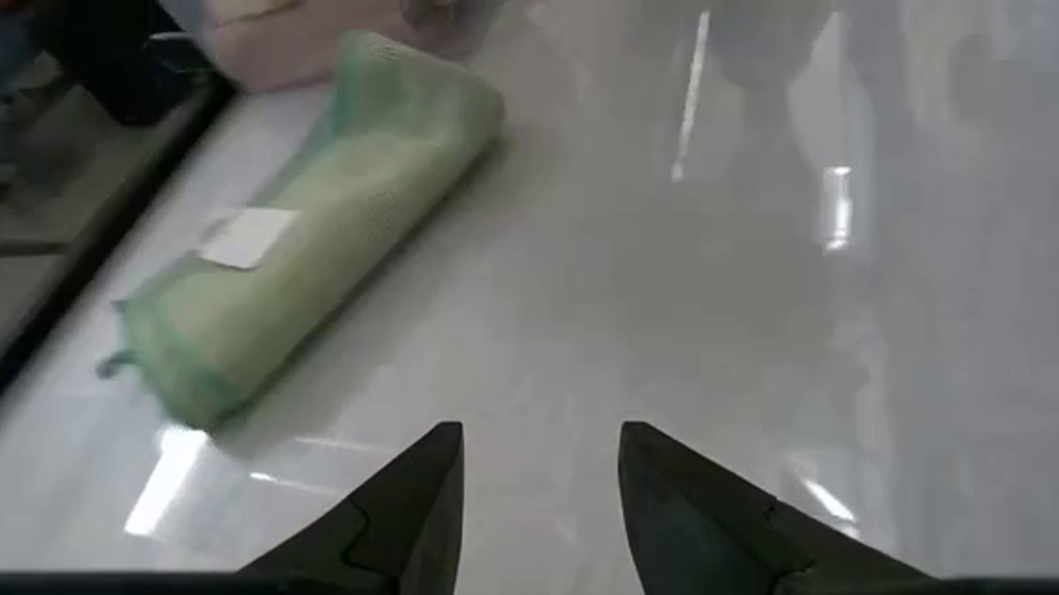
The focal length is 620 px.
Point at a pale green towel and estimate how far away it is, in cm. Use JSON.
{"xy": [216, 321], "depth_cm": 25.2}
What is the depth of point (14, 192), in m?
3.426
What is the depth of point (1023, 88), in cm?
22.0
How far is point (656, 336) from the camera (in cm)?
21.5
